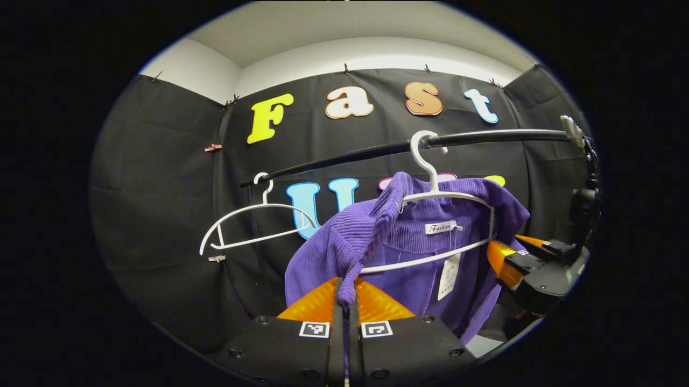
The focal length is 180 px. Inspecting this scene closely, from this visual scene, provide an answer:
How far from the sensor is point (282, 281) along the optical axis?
2.675ft

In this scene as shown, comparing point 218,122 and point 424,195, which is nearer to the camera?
point 424,195

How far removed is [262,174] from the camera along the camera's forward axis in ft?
1.369

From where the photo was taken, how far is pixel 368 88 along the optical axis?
2.392 feet

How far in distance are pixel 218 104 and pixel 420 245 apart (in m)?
1.434

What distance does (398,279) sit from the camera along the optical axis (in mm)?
205

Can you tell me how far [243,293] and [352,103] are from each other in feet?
4.748

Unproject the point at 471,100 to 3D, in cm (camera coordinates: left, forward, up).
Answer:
(-69.6, 60.7, 59.8)

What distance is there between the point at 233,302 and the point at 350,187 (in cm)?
114.2

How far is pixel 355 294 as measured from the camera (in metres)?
0.103

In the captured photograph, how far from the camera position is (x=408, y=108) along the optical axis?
0.693 metres

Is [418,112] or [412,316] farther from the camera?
[418,112]

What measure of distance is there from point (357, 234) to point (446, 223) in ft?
0.473

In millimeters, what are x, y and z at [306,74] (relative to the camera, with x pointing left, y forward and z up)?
(241, 806, 866)

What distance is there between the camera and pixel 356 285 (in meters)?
0.121

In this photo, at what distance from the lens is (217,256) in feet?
2.551

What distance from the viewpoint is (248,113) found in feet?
2.716

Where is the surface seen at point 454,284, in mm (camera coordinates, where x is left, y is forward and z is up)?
(-195, 221, -177)

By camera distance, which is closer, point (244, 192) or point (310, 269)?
point (310, 269)

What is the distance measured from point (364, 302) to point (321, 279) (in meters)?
0.078

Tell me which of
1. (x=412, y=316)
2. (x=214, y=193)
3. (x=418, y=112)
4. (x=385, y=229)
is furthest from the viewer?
(x=214, y=193)

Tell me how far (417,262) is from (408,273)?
0.029 meters

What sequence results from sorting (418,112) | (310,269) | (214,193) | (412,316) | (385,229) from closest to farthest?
(412,316) < (385,229) < (310,269) < (418,112) < (214,193)
